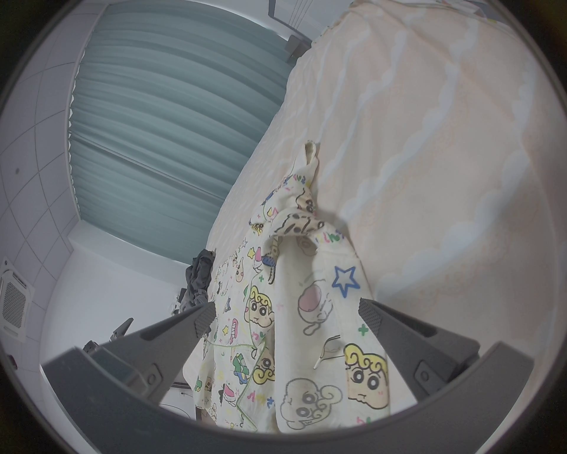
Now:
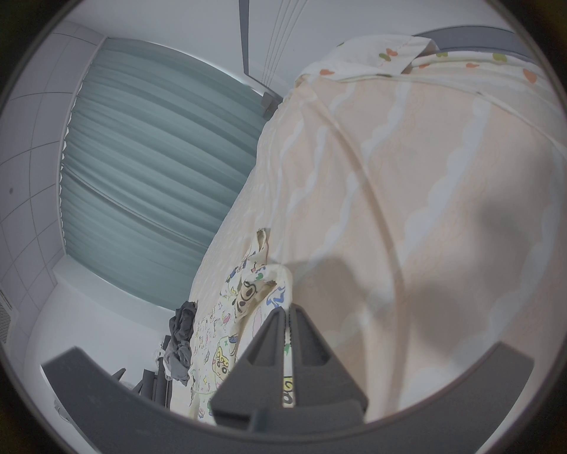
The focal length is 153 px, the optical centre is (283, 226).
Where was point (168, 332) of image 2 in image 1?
[184, 284]
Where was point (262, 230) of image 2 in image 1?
[311, 143]
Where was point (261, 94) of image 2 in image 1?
[286, 38]
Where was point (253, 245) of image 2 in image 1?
[298, 162]
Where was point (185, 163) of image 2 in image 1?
[201, 111]
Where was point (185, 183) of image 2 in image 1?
[201, 133]
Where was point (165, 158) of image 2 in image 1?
[179, 108]
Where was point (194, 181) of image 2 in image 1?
[210, 130]
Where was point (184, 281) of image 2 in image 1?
[200, 235]
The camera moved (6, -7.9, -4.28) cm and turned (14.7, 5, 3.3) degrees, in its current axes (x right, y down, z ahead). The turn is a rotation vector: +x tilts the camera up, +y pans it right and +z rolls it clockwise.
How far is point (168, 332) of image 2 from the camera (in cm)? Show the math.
In image 1: (184, 284)
Lens distortion: too large to triangulate
Depth by eye: about 179.2 cm
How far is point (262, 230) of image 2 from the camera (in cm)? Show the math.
In image 1: (311, 143)
Lens distortion: too large to triangulate
Depth by eye: about 28.7 cm
